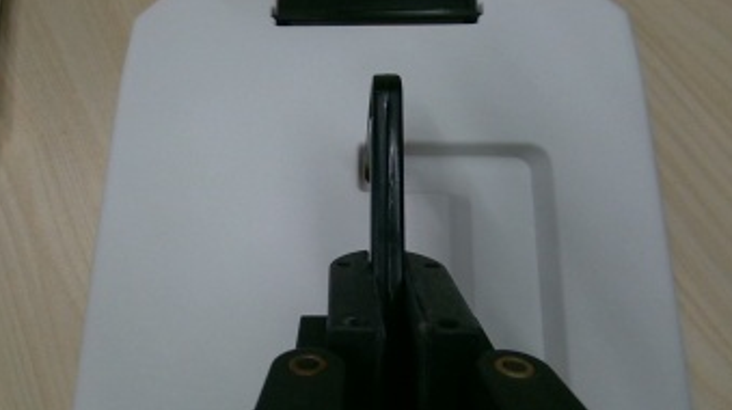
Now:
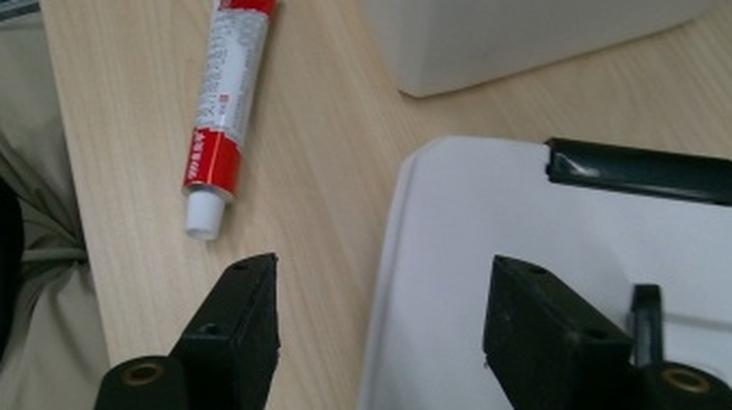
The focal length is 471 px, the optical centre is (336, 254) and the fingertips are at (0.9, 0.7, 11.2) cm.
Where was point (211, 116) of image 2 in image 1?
out of view
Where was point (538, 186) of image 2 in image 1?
[266, 34]
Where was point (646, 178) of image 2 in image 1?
[382, 2]
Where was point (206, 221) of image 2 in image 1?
out of view
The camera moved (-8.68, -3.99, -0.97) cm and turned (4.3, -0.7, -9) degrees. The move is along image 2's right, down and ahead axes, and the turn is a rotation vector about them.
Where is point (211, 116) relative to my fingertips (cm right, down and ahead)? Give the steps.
Same point in image 1: out of view, so can't triangulate
Estimated depth ≈ 20.1 cm
Right of the camera = (x - centre x) * depth / focal length = (211 - 336) * 20.1 / 471 = -5.3 cm
Down from the camera = (y - centre y) * depth / focal length = (116 - 254) * 20.1 / 471 = -5.9 cm
From the fingertips = (right, down, depth) - fingertips = (-5.3, -5.9, 20.1) - (0.9, 0.7, 11.2) = (-6.2, -6.6, 8.9) cm
Would the fingertips close on that exact spot? no
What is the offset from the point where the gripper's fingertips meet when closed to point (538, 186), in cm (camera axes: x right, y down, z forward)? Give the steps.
Same point in image 1: (266, 34)
Lens distortion: small
Corrected for the turn = (266, 34) rotated by (-4.3, 0.7, 9) degrees = (305, 68)
Parallax in x = 305 - 538 = -233 px
Pixels from centre = 305 - 336 = -31 px
Depth = (focal length * move right - pixels from centre * move ahead) / parallax = (471 * (-8.68) - (-31) * (-0.97)) / (-233) = (-4088.28 - 30.07) / (-233) = -4118.35 / (-233) = 17.7 cm
Right of the camera = (x - centre x) * depth / focal length = (538 - 336) * 17.7 / 471 = 7.6 cm
Down from the camera = (y - centre y) * depth / focal length = (186 - 254) * 17.7 / 471 = -2.6 cm
From the fingertips = (right, down, depth) - fingertips = (7.6, -2.6, 17.7) - (0.9, 0.7, 11.2) = (6.7, -3.3, 6.5) cm
Would the fingertips close on that exact spot? no
